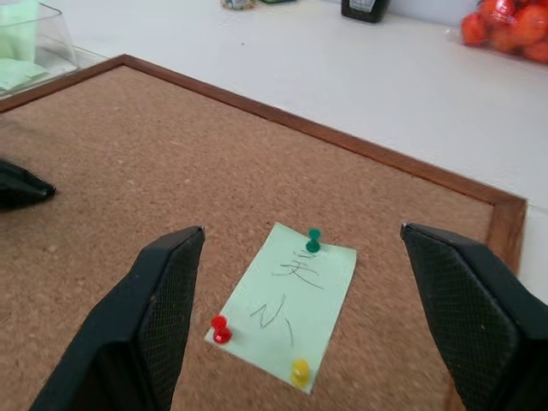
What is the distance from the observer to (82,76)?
1.086 ft

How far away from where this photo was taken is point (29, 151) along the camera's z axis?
0.244m

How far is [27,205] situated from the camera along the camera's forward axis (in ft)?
0.672

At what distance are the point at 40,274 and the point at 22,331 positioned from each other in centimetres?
3.1

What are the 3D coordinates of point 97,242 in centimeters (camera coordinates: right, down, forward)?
(-9.6, 2.1, 18.6)

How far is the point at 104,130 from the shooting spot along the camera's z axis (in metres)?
0.266

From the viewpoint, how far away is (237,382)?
13.9 cm

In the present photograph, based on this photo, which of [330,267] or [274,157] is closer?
[330,267]

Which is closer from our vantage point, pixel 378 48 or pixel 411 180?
pixel 411 180

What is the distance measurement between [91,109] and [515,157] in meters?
0.365

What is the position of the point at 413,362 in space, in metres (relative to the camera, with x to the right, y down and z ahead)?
(0.064, 0.070, 0.147)

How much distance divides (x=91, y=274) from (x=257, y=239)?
0.089 meters

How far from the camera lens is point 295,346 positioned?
0.150 metres

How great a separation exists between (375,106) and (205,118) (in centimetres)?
16.6

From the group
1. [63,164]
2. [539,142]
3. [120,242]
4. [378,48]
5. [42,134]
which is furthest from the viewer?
[378,48]

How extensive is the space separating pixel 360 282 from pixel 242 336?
0.219 feet

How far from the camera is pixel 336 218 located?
0.681 ft

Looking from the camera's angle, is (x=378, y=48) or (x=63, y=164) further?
(x=378, y=48)

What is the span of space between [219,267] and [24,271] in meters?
0.100

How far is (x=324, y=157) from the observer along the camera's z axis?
25.1 cm

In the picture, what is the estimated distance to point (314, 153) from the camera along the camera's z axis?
25.5 centimetres

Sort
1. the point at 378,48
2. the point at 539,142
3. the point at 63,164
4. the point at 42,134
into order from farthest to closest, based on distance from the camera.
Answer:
the point at 378,48
the point at 539,142
the point at 42,134
the point at 63,164

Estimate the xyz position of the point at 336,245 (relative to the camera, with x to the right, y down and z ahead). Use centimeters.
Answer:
(3.9, 2.3, 19.2)
